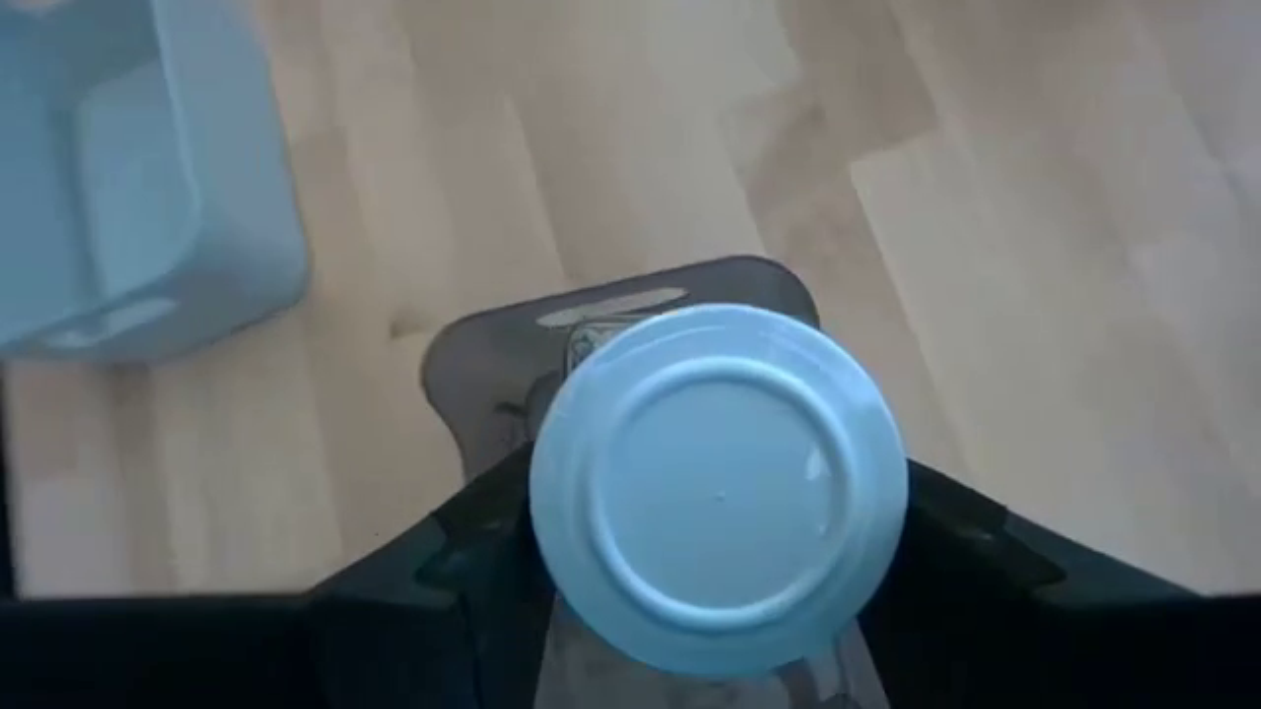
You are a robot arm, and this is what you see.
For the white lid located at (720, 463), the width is 4.5 centimetres.
